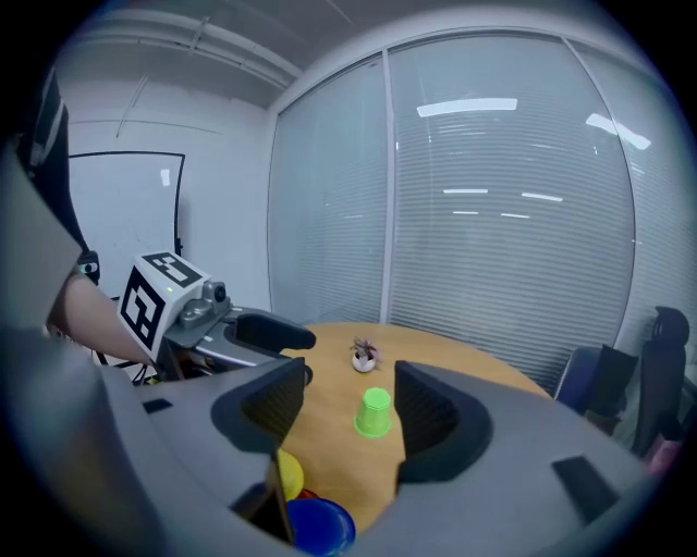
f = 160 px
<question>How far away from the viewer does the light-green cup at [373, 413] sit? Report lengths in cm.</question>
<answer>roughly 23.1 cm</answer>
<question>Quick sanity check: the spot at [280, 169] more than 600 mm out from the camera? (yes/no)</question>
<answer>yes</answer>
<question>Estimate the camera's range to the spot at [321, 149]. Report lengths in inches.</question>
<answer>roughly 33.8 in</answer>
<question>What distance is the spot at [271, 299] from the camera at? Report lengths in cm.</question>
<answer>roughly 137.8 cm</answer>
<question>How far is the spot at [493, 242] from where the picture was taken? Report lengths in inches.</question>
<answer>roughly 18.8 in</answer>
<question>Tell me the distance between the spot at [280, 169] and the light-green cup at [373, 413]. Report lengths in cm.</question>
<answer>roughly 154.0 cm</answer>
